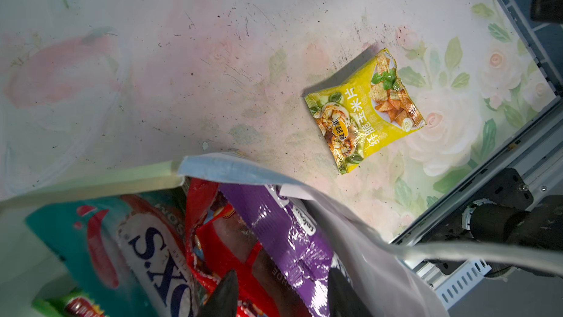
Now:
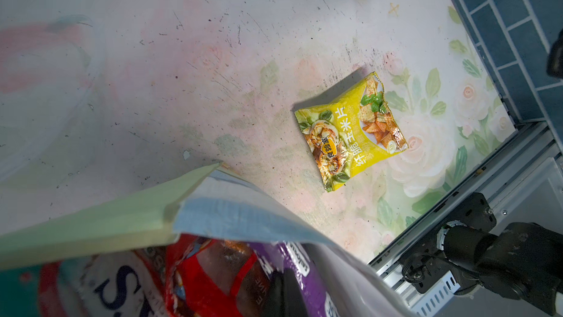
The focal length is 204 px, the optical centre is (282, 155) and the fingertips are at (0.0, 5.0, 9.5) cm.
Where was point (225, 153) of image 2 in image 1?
[240, 142]
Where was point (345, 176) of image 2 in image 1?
[359, 158]
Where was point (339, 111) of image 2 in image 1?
[349, 91]
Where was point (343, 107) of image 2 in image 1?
[353, 88]
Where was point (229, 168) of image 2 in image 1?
[244, 155]
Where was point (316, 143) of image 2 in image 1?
[327, 126]
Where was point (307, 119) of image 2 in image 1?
[317, 103]
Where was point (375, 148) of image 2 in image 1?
[389, 127]
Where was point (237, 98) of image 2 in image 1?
[248, 89]
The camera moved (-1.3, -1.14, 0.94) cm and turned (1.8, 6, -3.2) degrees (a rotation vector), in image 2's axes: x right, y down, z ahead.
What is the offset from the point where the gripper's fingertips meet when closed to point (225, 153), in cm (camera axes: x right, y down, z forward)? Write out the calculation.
Match in image 1: (240, 142)
Lens distortion: small
Without the rotation = (240, 142) rotated by (-1.8, -6, 3.2) degrees = (218, 145)
Disparity in y = 145 - 153 = -8 px, too small to triangulate
Depth ≈ 30.1 cm
Right of the camera = (x - centre x) * depth / focal length = (225 - 282) * 30.1 / 204 = -8.4 cm
Down from the camera = (y - centre y) * depth / focal length = (153 - 155) * 30.1 / 204 = -0.3 cm
Offset = (right, down, depth) - fingertips = (-8.4, -0.3, 30.1) - (0.0, 5.0, 9.5) = (-8.4, -5.3, 20.6) cm
If I closed now, would that point be between the fingertips? no
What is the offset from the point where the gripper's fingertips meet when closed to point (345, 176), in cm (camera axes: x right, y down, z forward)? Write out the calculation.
Match in image 1: (359, 158)
Lens distortion: small
Without the rotation = (359, 158) rotated by (-1.8, -6, 3.2) degrees = (335, 168)
Disparity in x = 335 - 345 = -10 px
Pixels from centre = 335 - 282 = 53 px
Depth = (focal length * move right - pixels from centre * move ahead) / disparity = (204 * (-1.3) - 53 * 0.94) / (-10) = (-265.2 - 49.82) / (-10) = -315.02 / (-10) = 31.5 cm
Right of the camera = (x - centre x) * depth / focal length = (345 - 282) * 31.5 / 204 = 9.7 cm
Down from the camera = (y - centre y) * depth / focal length = (176 - 155) * 31.5 / 204 = 3.2 cm
Offset = (right, down, depth) - fingertips = (9.7, 3.2, 31.5) - (0.0, 5.0, 9.5) = (9.7, -1.8, 22.0) cm
If I closed now, would that point be between the fingertips? no
